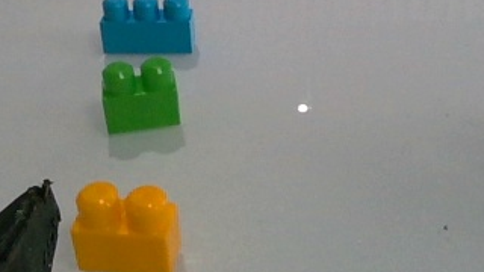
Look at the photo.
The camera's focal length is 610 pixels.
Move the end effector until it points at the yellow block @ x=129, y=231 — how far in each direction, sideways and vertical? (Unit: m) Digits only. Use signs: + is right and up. (-0.072, -0.220)
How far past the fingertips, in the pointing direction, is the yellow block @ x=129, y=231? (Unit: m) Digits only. 0.195
